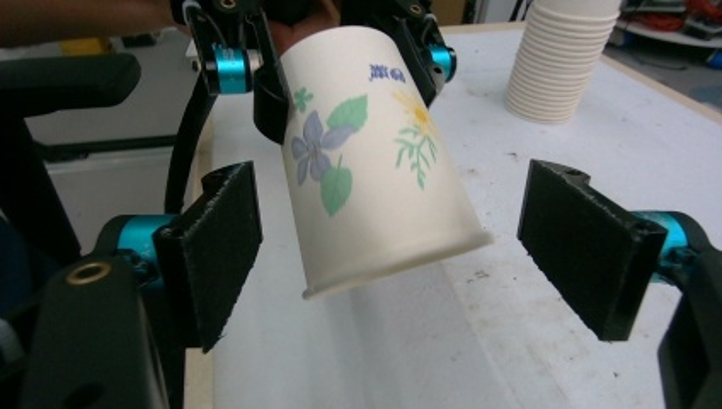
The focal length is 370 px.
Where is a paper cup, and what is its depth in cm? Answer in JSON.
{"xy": [383, 215], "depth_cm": 9.7}
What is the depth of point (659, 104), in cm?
41.0
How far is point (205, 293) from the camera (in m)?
0.076
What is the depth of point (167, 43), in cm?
233.1
